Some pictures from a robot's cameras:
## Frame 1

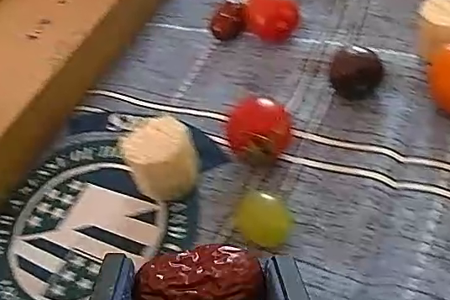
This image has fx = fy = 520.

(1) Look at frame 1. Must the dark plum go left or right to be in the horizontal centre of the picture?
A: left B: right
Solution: A
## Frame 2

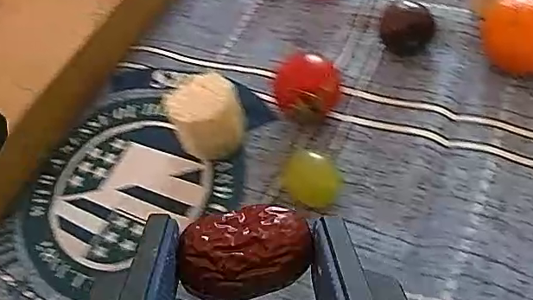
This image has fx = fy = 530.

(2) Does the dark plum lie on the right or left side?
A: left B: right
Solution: B
